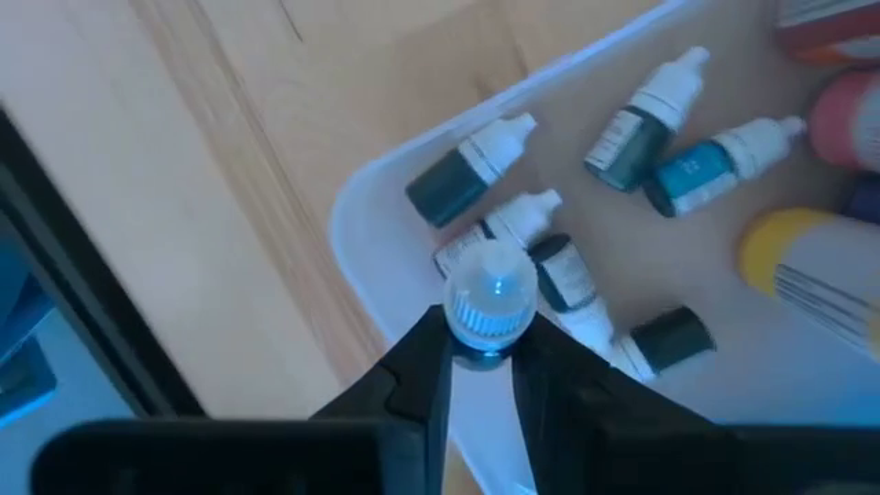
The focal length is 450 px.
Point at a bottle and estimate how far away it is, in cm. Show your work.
Location: (646, 124)
Endpoints: (605, 182), (700, 47)
Apparent span = sqrt((700 - 605)**2 + (182 - 47)**2) = 165 px
Actual span ~ 4.9 cm
Depth = focal length * actual span / apparent span = 450 * 4.9 / 165 = 13.4 cm
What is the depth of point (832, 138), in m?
0.137
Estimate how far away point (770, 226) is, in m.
0.150
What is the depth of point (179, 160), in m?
0.171
